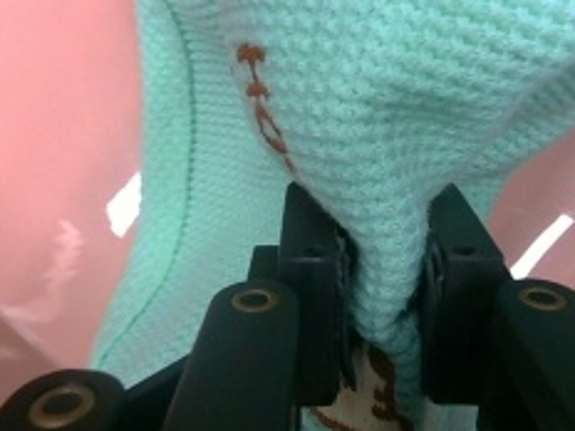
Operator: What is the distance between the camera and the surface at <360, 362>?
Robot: 0.092 m
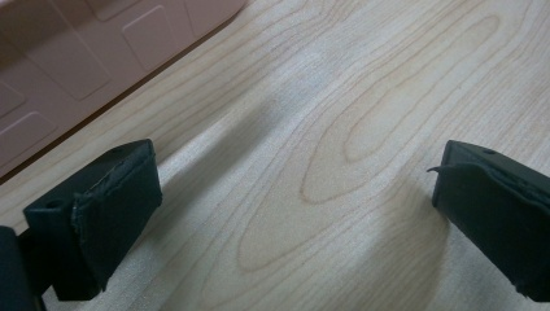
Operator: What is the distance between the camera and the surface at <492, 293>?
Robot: 0.084 m
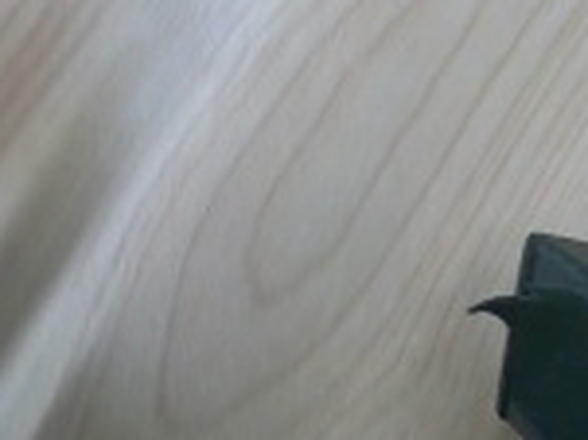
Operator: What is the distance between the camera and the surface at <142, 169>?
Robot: 0.124 m
